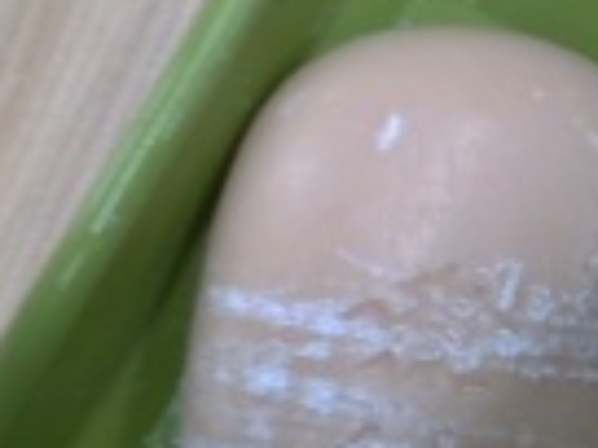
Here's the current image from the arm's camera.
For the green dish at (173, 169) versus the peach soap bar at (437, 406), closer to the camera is the peach soap bar.
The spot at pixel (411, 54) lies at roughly 10.1 cm from the camera.
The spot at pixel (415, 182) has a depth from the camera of 9.3 cm.
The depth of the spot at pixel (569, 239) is 9.1 cm.
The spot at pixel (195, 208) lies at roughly 12.7 cm from the camera.
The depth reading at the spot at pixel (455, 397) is 8.9 cm.
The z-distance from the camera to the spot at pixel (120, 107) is 15.2 cm.
